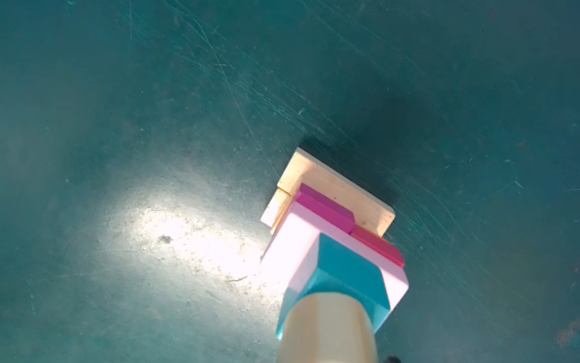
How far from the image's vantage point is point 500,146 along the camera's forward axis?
205 mm

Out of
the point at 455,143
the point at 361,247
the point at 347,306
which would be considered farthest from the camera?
the point at 455,143

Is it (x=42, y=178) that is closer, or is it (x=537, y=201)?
(x=537, y=201)

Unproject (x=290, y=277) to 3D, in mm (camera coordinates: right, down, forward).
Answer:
(1, 38, 144)

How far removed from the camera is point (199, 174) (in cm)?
23.3

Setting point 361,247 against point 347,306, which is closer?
point 347,306

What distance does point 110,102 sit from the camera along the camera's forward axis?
0.746ft

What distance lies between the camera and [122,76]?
222mm

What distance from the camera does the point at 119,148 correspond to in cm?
23.5

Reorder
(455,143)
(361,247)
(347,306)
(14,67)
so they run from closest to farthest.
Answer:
(347,306)
(361,247)
(455,143)
(14,67)

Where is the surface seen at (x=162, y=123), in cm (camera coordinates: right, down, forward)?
(-8.1, -3.5, 22.7)

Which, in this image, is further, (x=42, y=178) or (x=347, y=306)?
(x=42, y=178)

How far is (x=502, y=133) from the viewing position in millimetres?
203

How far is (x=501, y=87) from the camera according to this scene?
0.197 m

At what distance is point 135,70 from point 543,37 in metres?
0.247

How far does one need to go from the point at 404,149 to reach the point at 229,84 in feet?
0.387

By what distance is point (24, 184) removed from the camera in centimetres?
24.9

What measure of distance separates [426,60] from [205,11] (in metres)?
0.135

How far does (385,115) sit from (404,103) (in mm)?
13

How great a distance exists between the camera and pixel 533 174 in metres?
0.207

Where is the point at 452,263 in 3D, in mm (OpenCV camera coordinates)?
(116, 54, 228)

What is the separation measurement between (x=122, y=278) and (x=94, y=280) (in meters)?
0.022

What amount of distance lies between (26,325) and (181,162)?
188mm
